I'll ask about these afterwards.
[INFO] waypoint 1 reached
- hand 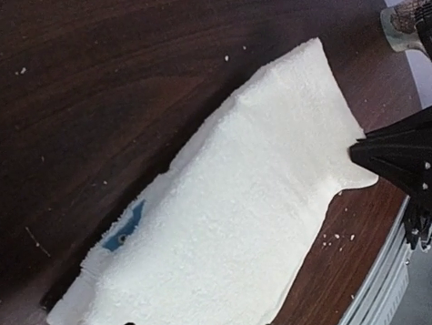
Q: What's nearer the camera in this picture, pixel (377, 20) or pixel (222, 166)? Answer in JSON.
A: {"result": "pixel (222, 166)"}
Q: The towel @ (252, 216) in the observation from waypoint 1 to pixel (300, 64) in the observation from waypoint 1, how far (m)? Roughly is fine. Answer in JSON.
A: {"result_m": 0.11}
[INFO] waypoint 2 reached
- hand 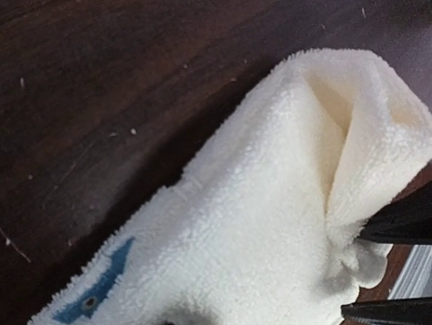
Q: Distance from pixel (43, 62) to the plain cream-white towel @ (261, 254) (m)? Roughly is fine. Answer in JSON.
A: {"result_m": 0.09}
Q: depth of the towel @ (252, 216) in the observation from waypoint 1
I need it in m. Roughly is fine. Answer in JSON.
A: {"result_m": 0.19}
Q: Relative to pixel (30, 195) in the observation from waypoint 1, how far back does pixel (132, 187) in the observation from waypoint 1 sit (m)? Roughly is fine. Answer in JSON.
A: {"result_m": 0.03}
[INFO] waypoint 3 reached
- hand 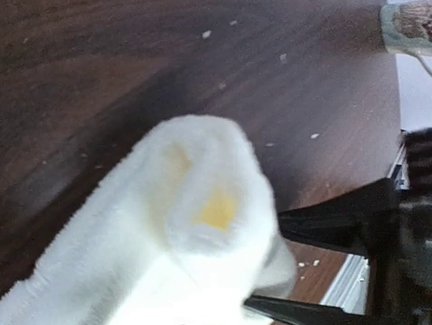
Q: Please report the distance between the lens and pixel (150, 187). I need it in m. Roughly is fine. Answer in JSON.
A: {"result_m": 0.11}
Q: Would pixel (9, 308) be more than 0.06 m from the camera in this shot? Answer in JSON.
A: {"result": true}
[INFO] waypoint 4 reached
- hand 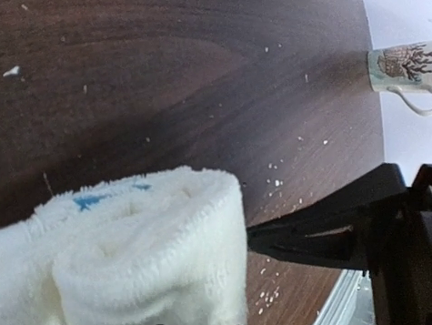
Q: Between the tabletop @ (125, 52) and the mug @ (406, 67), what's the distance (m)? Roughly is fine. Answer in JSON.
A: {"result_m": 0.48}
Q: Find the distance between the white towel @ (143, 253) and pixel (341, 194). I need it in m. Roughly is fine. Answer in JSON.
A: {"result_m": 0.09}
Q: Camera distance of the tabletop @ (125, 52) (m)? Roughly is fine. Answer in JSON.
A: {"result_m": 0.11}
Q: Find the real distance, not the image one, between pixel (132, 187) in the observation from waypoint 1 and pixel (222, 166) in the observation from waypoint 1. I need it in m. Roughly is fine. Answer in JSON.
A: {"result_m": 0.05}
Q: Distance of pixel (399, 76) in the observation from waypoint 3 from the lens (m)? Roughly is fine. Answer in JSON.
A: {"result_m": 0.49}
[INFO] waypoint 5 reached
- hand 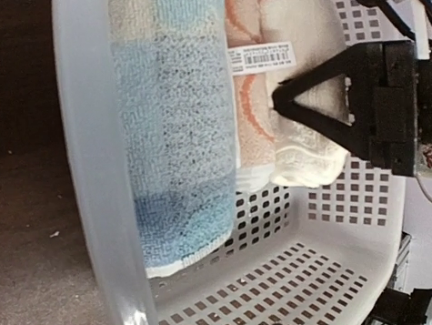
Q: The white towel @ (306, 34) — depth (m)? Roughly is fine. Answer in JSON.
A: {"result_m": 0.18}
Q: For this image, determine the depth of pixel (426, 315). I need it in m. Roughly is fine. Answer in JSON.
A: {"result_m": 0.38}
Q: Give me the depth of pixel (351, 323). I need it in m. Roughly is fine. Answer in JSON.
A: {"result_m": 0.19}
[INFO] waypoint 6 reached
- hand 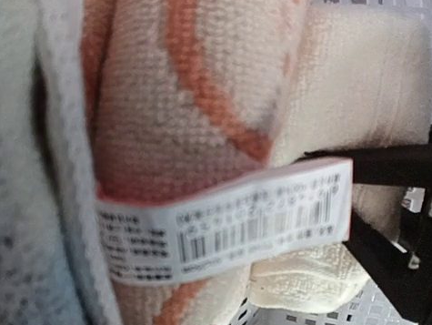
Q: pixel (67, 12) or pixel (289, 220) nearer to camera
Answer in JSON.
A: {"result": "pixel (67, 12)"}
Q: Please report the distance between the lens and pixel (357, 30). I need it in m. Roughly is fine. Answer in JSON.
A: {"result_m": 0.09}
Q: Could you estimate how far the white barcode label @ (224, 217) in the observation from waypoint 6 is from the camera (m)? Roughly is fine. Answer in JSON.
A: {"result_m": 0.06}
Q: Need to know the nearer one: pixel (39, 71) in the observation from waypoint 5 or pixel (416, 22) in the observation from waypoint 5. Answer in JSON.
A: {"result": "pixel (416, 22) in the observation from waypoint 5"}
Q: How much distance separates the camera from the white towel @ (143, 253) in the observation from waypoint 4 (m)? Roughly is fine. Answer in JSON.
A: {"result_m": 0.08}
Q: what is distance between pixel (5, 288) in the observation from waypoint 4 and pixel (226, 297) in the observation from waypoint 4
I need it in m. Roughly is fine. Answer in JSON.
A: {"result_m": 0.07}
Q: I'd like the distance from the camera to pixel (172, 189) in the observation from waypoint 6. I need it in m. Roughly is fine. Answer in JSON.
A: {"result_m": 0.05}
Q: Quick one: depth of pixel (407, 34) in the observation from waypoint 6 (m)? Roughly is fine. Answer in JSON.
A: {"result_m": 0.10}
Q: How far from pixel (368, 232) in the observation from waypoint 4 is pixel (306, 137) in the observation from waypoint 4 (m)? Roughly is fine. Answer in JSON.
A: {"result_m": 0.13}
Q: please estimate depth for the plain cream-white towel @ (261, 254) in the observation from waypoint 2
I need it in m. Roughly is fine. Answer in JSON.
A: {"result_m": 0.11}
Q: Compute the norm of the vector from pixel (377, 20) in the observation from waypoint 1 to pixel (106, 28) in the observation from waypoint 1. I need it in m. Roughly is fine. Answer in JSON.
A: {"result_m": 0.43}
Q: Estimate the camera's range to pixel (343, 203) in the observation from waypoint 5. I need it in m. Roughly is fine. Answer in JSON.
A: {"result_m": 0.27}
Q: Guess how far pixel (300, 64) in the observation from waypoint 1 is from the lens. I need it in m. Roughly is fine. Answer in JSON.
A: {"result_m": 0.20}
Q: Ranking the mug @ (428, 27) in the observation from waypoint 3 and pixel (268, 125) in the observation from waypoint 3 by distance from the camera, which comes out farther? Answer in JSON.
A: {"result": "mug @ (428, 27) in the observation from waypoint 3"}
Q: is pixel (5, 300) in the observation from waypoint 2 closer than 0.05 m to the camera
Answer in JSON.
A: {"result": false}
